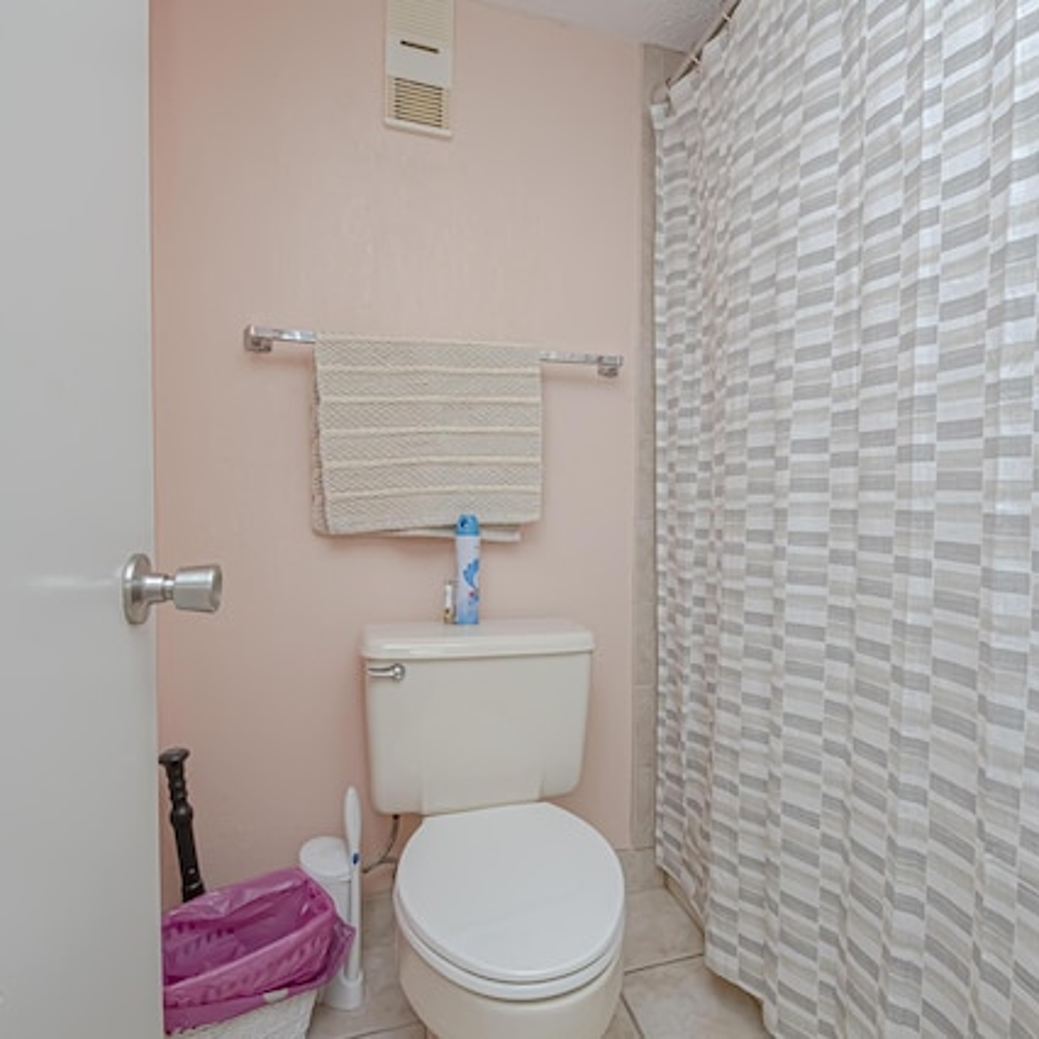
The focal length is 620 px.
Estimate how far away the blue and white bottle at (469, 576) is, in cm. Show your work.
Endpoints: (467, 513), (466, 625)
Real size ≈ 24.7 cm
Size in pixels = √((467 - 466)² + (625 - 513)²) = 112 px
Distance = focal length · real size / size in pixels = 620 · 24.7 / 112 = 136.7 cm
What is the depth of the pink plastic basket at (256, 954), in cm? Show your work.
Endpoints: (161, 991), (352, 930)
Real size ≈ 34.2 cm
Size in pixels = √((352 - 161)² + (991 - 930)²) = 201 px
Distance = focal length · real size / size in pixels = 620 · 34.2 / 201 = 105.5 cm
